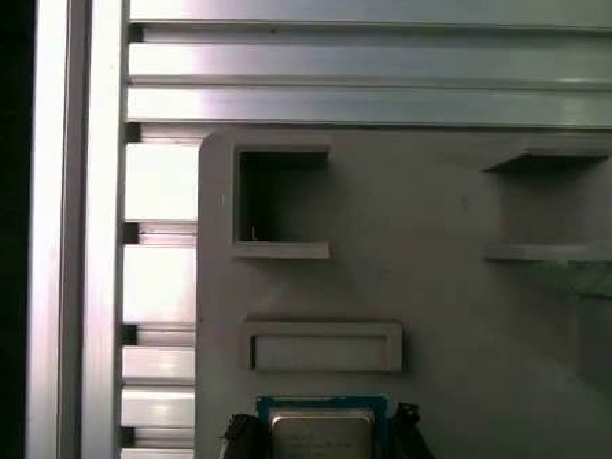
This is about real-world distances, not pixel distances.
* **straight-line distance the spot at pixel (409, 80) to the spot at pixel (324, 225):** 6.8 centimeters.
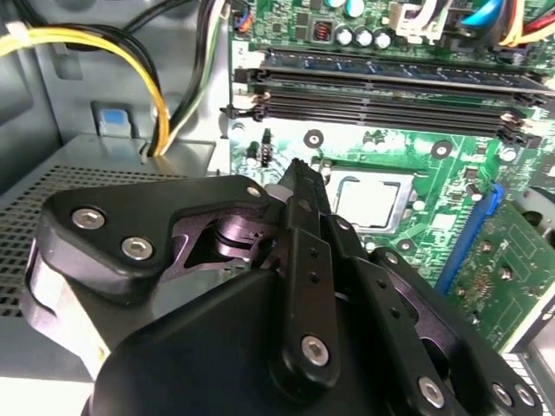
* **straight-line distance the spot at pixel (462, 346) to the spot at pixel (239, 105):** 13.8 centimeters.
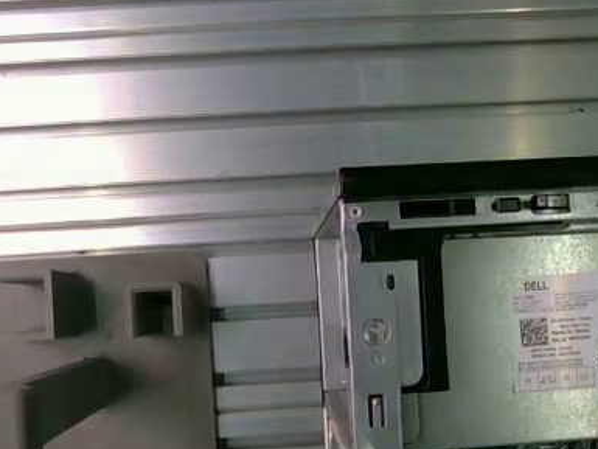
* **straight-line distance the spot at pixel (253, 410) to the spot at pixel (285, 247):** 10.2 centimeters.
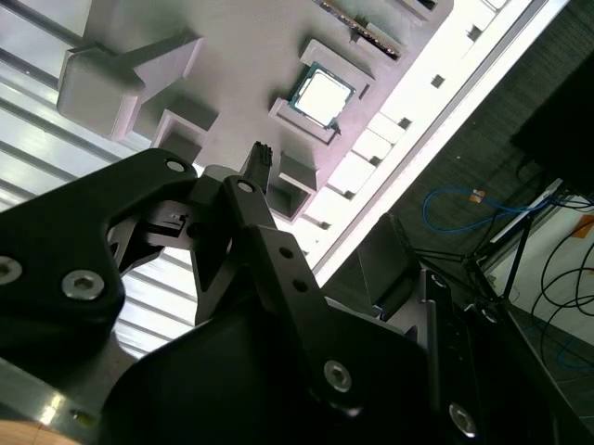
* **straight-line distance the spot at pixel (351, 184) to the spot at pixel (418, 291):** 22.7 centimeters.
